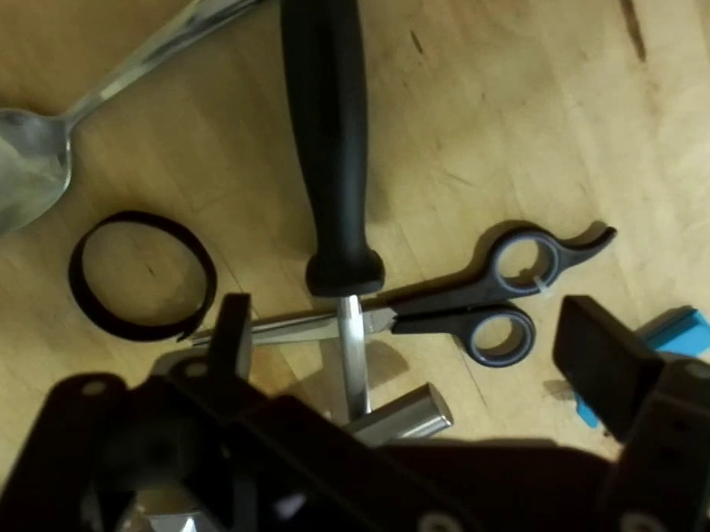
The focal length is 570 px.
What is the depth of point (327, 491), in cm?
7.7
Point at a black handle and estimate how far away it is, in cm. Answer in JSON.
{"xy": [322, 28], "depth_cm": 17.1}
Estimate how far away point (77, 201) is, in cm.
22.7
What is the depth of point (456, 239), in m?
0.222
